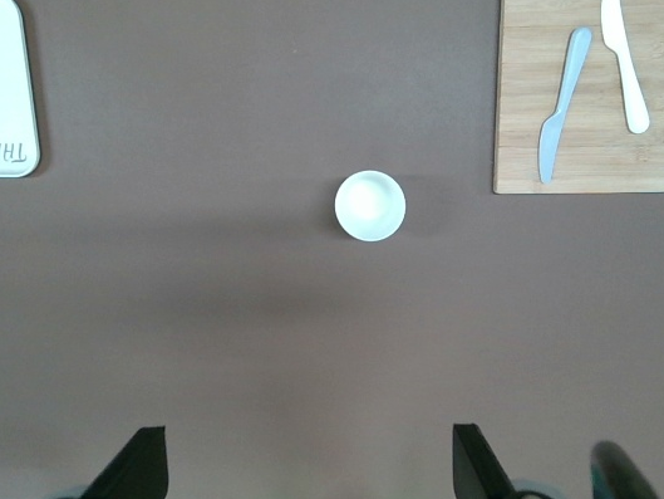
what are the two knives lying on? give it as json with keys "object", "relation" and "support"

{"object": "two knives", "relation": "on", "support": "wooden board"}

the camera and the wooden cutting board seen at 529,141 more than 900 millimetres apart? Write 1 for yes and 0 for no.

0

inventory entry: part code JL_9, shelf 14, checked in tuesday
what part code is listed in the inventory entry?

the part code is JL_9.

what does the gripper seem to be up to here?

it's hovering over a tabletop, maybe getting ready to pick something up.

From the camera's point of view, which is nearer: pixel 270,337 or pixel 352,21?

pixel 352,21

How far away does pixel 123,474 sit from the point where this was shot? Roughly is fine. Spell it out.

one hundred twenty-one millimetres

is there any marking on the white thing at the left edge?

yes, it has some letters near its bottom end, partly cut off by the edge of the photo.

